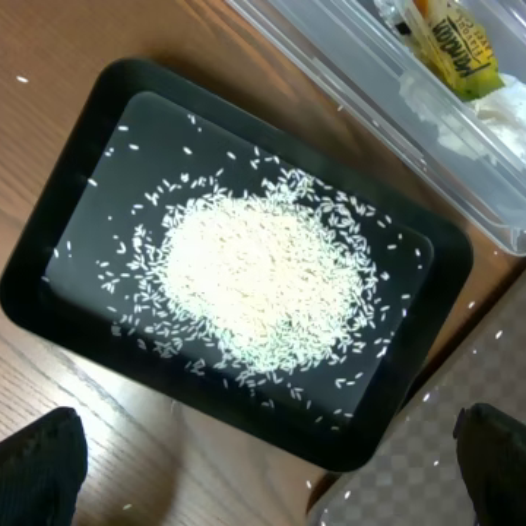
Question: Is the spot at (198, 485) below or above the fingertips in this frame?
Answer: below

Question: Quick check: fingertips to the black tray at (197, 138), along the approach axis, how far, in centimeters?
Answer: 27.1 cm

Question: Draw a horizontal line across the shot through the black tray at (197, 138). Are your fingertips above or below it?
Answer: below

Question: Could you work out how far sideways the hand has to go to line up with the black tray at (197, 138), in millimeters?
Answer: 49 mm to the left

